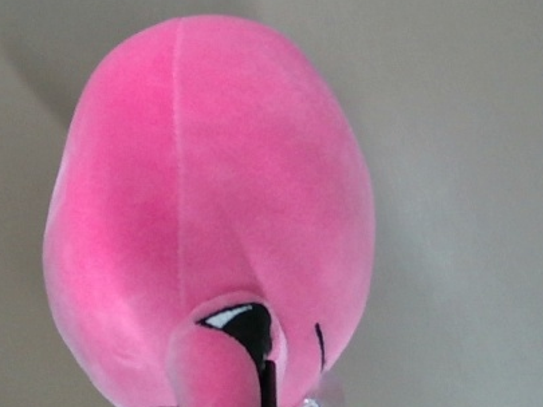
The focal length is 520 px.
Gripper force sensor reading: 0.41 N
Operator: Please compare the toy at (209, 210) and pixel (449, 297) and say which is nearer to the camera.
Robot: the toy at (209, 210)
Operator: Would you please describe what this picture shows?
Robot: A pink plush object with a visible seam and some black and white detailing near the bottom is seen against a plain greyish-beige background.
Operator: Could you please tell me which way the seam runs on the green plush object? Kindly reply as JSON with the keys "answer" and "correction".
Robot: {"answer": "The seam runs roughly from top to bottom in the image.", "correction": "The plush object is pink, not green."}
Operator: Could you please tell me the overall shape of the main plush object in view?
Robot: Rounded, like an egg
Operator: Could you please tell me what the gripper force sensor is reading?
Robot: 0.41 N
